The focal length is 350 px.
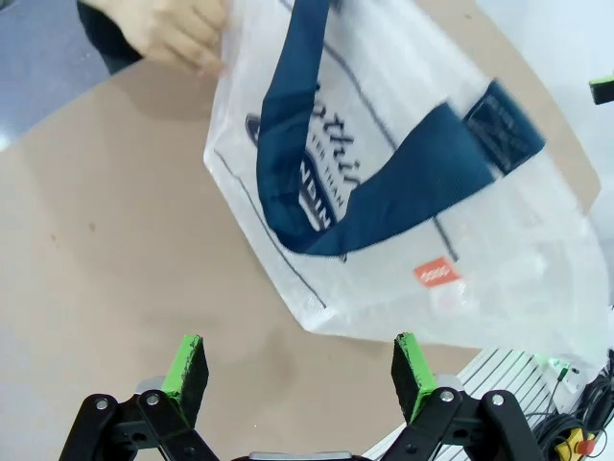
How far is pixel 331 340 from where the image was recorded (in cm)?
39.1

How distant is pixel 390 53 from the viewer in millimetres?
157

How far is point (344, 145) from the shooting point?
221 millimetres

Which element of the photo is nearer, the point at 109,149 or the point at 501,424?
the point at 501,424

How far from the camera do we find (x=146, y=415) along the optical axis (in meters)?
0.084

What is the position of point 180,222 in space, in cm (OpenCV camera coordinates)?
(-15.5, -3.0, 38.3)

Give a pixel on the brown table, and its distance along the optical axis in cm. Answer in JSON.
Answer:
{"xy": [106, 250], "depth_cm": 36.2}

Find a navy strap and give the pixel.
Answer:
(384,202)

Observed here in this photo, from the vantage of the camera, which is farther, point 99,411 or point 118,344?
point 118,344

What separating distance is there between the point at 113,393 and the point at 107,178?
26.2 cm

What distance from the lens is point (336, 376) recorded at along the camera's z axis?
0.385m

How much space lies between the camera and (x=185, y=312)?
1.209 feet

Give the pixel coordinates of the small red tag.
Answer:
[434,274]

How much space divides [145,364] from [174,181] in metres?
0.218

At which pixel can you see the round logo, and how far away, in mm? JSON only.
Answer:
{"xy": [317, 206], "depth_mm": 288}

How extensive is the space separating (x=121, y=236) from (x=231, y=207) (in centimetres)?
13.9

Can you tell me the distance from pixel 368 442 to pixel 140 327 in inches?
12.00

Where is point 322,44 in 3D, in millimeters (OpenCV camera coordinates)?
(5, -122, 182)

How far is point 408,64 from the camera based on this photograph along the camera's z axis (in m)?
0.153

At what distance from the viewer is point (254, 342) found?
1.235 feet

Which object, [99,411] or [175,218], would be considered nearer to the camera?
[99,411]
